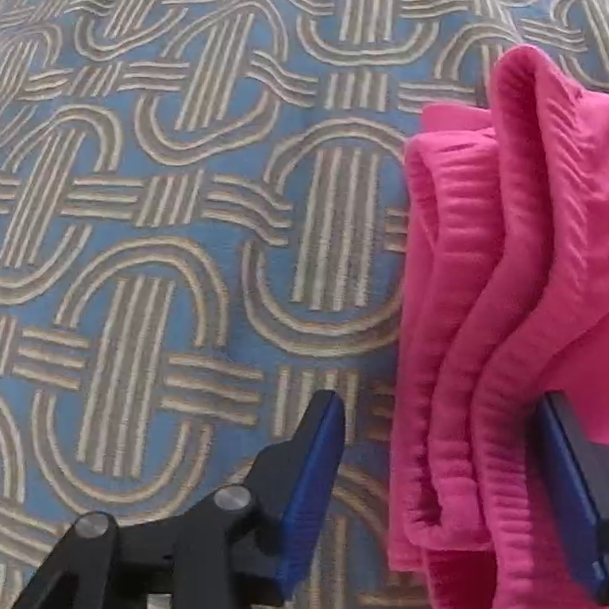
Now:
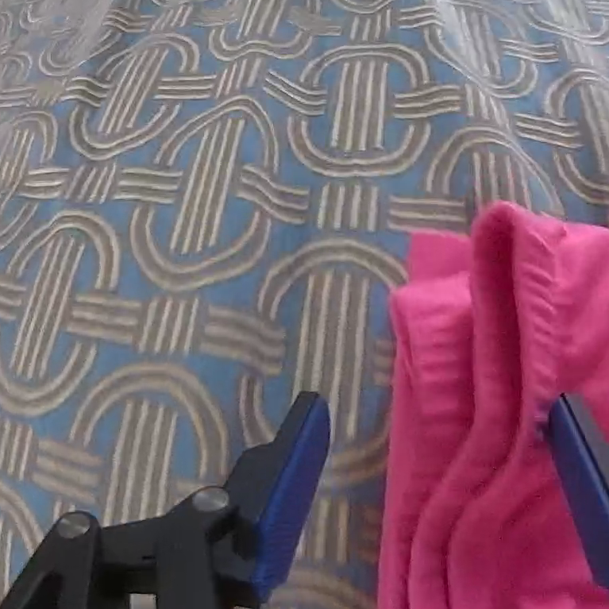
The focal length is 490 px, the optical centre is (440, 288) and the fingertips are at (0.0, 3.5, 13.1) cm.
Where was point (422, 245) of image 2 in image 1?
[435, 113]
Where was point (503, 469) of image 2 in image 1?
[537, 306]
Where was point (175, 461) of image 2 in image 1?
[170, 332]
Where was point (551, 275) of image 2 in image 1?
[574, 121]
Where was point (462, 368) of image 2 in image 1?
[488, 199]
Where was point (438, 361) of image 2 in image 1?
[462, 192]
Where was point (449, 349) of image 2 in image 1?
[473, 181]
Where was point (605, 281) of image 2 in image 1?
out of view
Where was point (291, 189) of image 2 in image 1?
[299, 76]
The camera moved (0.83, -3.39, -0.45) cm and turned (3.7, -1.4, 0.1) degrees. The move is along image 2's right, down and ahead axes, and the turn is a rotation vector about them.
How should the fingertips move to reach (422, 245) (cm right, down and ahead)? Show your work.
In image 1: (435, 113)
Lens distortion: small
With the camera's turn undone = (435, 113) rotated by (-3.7, 1.4, -0.1) degrees = (447, 148)
Shift in y = 148 - 245 = -97 px
Pixels from centre = 148 - 288 = -140 px
Depth = (focal length × move down - pixels from centre × move ahead) / shift = (490 × (-3.39) - (-140) × (-0.45)) / (-97) = (-1661.1 - 63) / (-97) = -1724.1 / (-97) = 17.8 cm
Right of the camera = (x - centre x) × depth / focal length = (422 - 440) × 17.8 / 490 = -0.7 cm
Down from the camera = (y - centre y) × depth / focal length = (245 - 288) × 17.8 / 490 = -1.6 cm
From the fingertips = (right, down, depth) - fingertips = (-0.7, -1.6, 17.8) - (0.0, 3.5, 13.1) = (-0.7, -5.1, 4.7) cm
Would the fingertips close on that exact spot? no
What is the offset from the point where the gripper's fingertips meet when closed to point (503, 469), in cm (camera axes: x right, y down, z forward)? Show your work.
In image 1: (537, 306)
Lens distortion: small
With the camera's turn undone = (537, 306) rotated by (-3.7, 1.4, -0.1) degrees = (550, 338)
Shift in y = 338 - 469 = -131 px
Pixels from centre = 338 - 288 = 50 px
Depth = (focal length × move down - pixels from centre × move ahead) / shift = (490 × (-3.39) - 50 × (-0.45)) / (-131) = (-1661.1 - (-22.5)) / (-131) = -1638.6 / (-131) = 12.5 cm
Right of the camera ≈ 1.7 cm
Down from the camera ≈ 4.9 cm
From the fingertips = (right, down, depth) - fingertips = (1.7, 4.9, 12.5) - (0.0, 3.5, 13.1) = (1.7, 1.4, -0.6) cm
Would the fingertips close on that exact spot? maybe
